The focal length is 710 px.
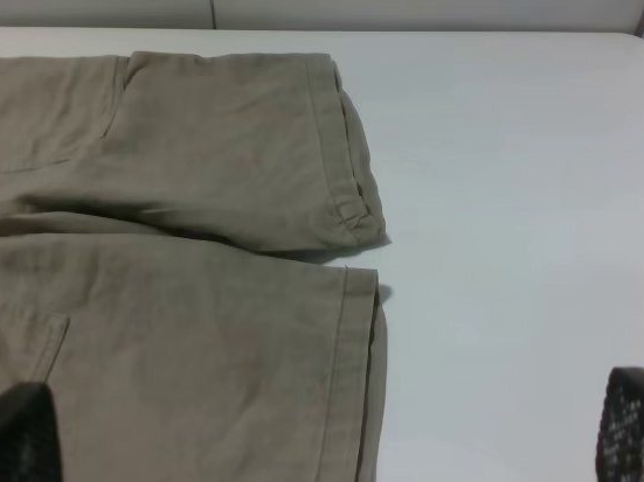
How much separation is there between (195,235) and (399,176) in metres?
0.16

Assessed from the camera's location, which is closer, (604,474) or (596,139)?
(604,474)

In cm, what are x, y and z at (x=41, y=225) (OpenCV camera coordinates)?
(-19.2, -1.0, 48.7)

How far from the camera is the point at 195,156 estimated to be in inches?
21.39

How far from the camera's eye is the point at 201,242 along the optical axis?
0.48m

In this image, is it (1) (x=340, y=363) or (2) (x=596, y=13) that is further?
(2) (x=596, y=13)

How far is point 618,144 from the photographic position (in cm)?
57.6

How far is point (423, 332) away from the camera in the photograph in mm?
442

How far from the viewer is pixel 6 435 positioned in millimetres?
92

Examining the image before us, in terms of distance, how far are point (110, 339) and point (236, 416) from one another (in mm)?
94

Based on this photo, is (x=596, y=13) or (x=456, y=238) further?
(x=596, y=13)

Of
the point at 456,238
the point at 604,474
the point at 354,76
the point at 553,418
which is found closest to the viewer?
the point at 604,474

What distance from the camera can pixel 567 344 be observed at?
44.0 centimetres

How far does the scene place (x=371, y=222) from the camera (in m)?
0.50

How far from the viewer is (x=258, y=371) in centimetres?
41.7

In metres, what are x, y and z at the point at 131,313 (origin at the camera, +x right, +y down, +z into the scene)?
(-0.118, 0.045, 0.441)

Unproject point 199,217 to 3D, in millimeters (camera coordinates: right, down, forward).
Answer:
(-86, -16, 497)

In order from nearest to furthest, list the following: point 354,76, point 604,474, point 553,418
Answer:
1. point 604,474
2. point 553,418
3. point 354,76

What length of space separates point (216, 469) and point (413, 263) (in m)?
0.19

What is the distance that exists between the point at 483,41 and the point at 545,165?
0.573ft

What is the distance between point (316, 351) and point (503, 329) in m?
0.12

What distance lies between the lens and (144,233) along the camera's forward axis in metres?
0.48

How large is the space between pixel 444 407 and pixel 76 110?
14.77 inches
